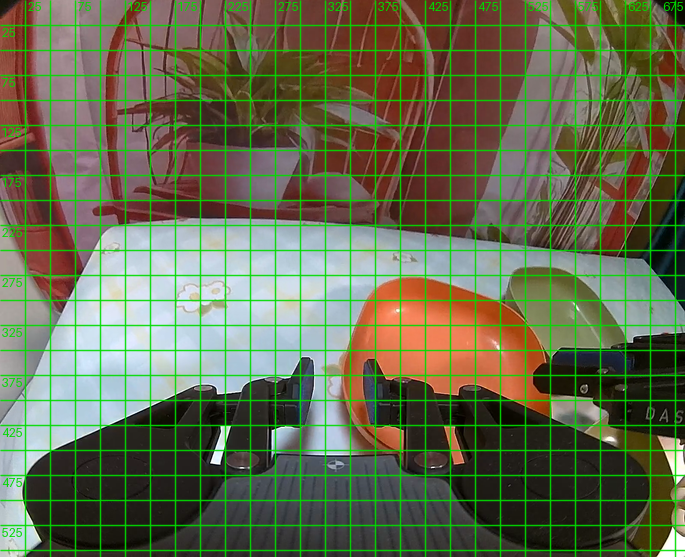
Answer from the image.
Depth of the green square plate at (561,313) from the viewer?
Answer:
0.283 m
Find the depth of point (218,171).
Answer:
0.368 m
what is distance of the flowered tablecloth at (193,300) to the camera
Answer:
0.244 m
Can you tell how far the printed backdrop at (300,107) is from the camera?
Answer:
0.322 m
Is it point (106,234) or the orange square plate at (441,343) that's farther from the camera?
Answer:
Point (106,234)
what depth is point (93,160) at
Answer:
0.330 m
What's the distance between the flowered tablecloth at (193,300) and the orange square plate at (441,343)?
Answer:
0.197 m
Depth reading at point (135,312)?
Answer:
0.225 m
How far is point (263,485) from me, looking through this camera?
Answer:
0.052 m
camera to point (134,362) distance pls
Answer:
0.193 m
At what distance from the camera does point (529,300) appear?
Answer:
0.285 m
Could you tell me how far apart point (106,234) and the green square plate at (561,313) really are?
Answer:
0.515 m
